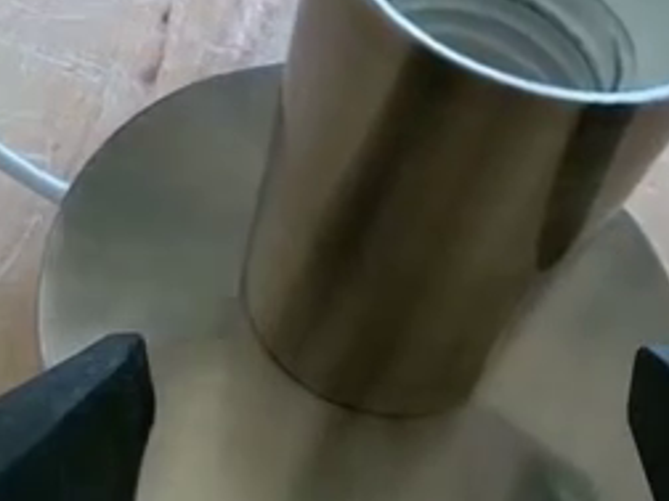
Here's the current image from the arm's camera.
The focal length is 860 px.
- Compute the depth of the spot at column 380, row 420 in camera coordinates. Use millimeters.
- 118 millimeters
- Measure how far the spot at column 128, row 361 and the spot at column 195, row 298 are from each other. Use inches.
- 1.0 inches
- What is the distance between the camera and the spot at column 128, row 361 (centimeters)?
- 9.8 centimeters
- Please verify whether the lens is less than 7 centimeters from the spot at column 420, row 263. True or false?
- false
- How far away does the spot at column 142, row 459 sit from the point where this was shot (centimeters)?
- 10.8 centimeters
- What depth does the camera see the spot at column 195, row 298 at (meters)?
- 0.122 meters
